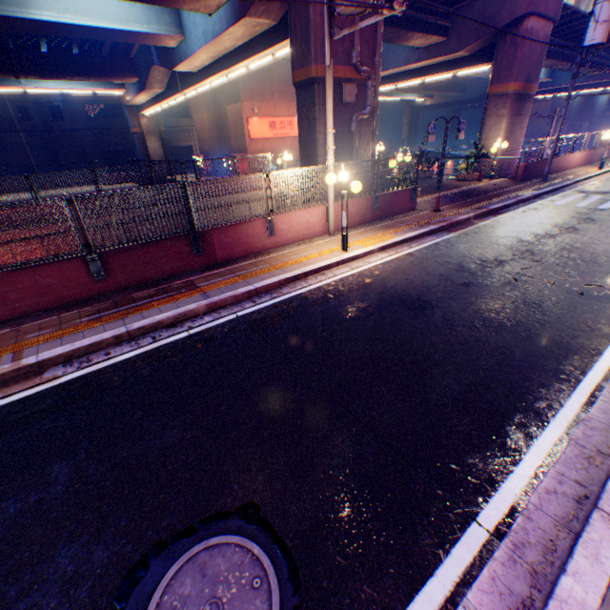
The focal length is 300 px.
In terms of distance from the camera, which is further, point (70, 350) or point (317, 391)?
point (70, 350)

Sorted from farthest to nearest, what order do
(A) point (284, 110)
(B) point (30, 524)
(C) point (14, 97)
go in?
1. (C) point (14, 97)
2. (A) point (284, 110)
3. (B) point (30, 524)

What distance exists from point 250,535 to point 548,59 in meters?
39.0

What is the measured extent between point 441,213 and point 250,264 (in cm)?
860

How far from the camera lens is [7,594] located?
100 inches

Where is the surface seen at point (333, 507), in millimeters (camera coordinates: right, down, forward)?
(276, 1988, 2994)

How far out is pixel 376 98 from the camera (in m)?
11.4

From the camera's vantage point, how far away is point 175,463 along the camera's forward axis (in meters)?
3.51

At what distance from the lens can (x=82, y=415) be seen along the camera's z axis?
4250 millimetres

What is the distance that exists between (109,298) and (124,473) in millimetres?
4839

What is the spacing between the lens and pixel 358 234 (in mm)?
10555

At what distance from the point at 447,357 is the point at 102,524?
15.9ft

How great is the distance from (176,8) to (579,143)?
66.2 metres

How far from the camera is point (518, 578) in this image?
2434mm

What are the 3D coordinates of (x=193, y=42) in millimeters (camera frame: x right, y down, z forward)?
(-5387, -12632, 14672)

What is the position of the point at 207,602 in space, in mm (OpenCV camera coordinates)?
(-776, 2365, 2422)

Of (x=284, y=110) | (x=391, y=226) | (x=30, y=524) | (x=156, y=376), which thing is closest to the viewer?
(x=30, y=524)

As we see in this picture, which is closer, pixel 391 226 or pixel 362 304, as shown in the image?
pixel 362 304

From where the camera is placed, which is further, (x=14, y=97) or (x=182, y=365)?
(x=14, y=97)

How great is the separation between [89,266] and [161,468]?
17.7 feet

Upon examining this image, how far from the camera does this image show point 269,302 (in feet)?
22.7

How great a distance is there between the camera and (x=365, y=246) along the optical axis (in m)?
9.39

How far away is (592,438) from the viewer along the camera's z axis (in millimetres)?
3467
